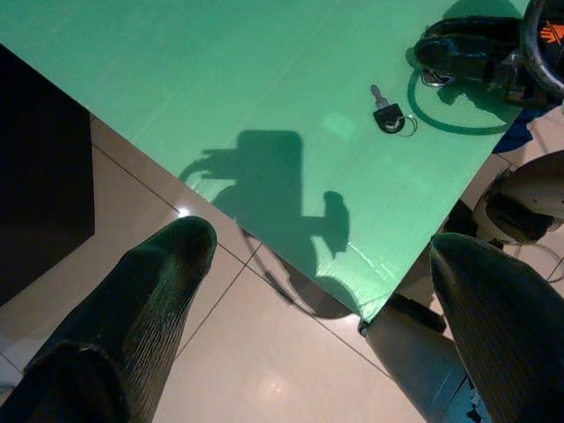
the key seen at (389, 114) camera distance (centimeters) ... 26
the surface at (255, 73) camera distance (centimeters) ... 27
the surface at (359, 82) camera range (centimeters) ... 26
